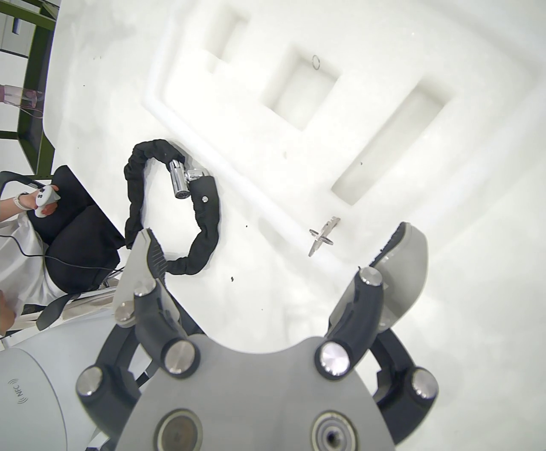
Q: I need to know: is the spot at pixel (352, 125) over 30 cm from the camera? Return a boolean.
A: False
